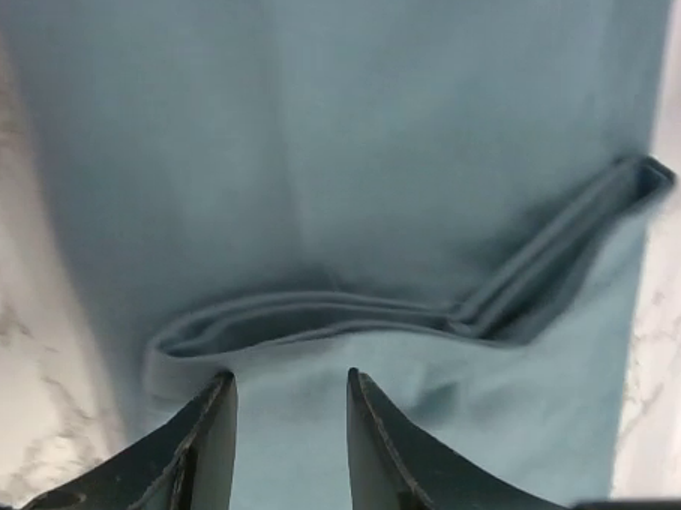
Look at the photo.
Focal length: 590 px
How far are you from the blue-grey cloth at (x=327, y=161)? Measure from the fingertips. Measure in centimetres. Reply in plain English.
Answer: About 7.4cm from the blue-grey cloth.
